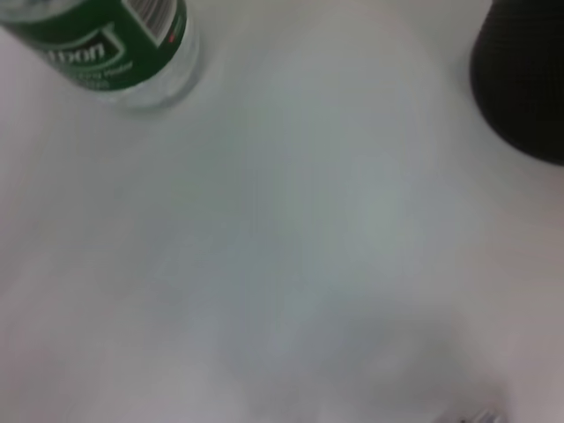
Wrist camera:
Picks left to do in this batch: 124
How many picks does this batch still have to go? There are 124 picks left in this batch.
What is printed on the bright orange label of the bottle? The label is green, not orange.
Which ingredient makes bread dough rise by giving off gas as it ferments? Yeast.
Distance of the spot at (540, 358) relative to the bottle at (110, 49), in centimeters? In the real scene, the bottle at (110, 49) and the spot at (540, 358) are separated by 19 centimeters, point to point.
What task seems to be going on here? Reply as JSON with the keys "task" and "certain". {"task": "unclear, possibly handling items on a pale surface", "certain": false}
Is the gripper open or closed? Can't tell; no gripper is clearly visible.
